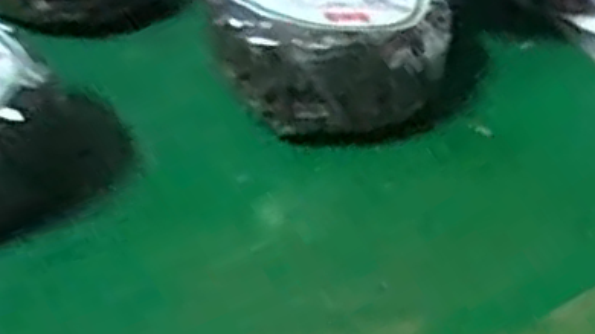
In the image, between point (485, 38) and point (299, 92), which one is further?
point (485, 38)

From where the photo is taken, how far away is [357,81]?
729 millimetres

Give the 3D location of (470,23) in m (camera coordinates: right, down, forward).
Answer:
(0.145, -0.120, 0.844)

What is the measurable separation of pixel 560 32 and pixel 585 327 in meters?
0.33

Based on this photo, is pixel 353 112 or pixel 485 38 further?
pixel 485 38

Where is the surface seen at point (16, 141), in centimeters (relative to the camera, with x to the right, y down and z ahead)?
(-18.1, -1.7, 64.0)

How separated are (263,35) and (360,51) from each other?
71mm

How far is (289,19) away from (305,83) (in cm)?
4.7

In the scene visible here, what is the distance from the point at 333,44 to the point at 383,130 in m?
0.09

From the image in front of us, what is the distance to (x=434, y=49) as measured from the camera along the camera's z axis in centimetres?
76.3

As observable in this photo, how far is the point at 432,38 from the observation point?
0.77 metres

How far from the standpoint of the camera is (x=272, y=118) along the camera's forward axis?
739 millimetres

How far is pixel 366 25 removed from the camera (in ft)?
2.37

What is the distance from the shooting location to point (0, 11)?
0.84m

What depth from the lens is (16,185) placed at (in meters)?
0.65

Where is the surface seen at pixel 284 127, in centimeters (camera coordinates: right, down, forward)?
(-1.0, -2.9, 74.2)

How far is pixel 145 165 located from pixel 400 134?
19.7 cm

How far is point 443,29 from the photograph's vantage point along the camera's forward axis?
77.9 centimetres

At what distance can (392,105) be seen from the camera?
2.449 feet

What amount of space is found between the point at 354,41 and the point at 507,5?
0.19 metres
